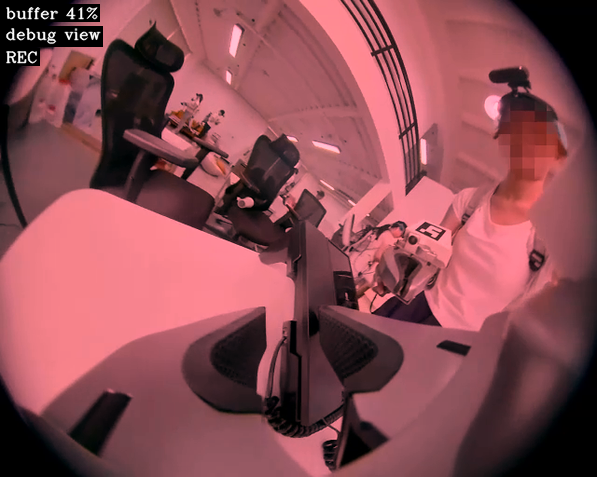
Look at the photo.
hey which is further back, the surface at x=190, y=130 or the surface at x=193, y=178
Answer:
The surface at x=190, y=130
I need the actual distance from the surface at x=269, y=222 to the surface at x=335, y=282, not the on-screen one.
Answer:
Approx. 3.9 feet
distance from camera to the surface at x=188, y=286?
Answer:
Approx. 0.3 feet
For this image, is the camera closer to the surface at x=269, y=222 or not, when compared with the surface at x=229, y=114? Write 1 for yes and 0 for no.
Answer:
1
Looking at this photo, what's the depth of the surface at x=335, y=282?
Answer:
Approx. 0.5 feet
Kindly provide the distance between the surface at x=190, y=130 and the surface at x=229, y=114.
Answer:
Approx. 4.6 feet
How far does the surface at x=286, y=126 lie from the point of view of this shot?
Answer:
Approx. 13.8 feet
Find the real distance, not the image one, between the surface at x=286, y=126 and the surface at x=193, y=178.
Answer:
Approx. 12.7 feet
